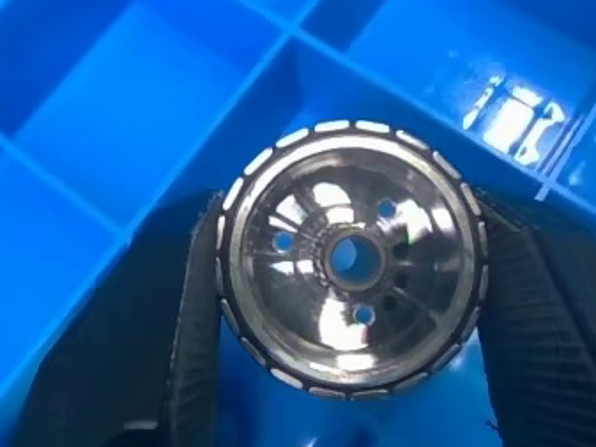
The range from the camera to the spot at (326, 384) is 97 mm.
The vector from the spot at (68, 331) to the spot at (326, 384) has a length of 39 mm.
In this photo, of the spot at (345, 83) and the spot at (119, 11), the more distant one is the spot at (119, 11).
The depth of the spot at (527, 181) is 117 mm.
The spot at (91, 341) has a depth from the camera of 71 mm.
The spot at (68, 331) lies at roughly 72 mm from the camera.
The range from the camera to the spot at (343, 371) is 98 mm.
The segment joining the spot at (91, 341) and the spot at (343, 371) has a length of 39 mm.
